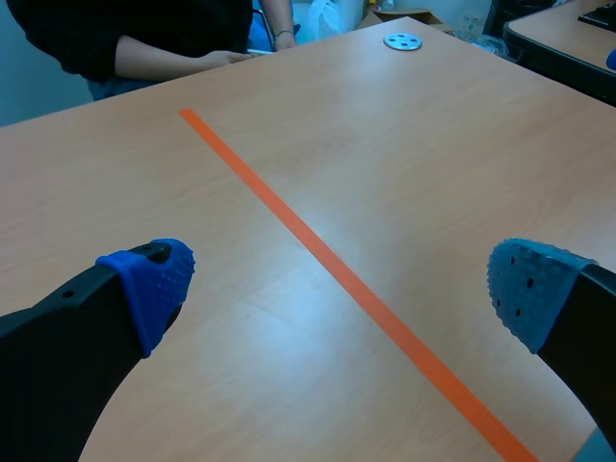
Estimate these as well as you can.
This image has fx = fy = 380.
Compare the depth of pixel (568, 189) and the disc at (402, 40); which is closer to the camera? Pixel (568, 189)
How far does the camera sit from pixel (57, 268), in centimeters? Approximately 36.9 centimeters
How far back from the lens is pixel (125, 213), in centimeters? Approximately 42.1 centimeters
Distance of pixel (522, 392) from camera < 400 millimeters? Yes
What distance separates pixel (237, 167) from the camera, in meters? Approximately 0.481 meters
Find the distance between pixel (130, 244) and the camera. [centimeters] Approximately 39.3 centimeters
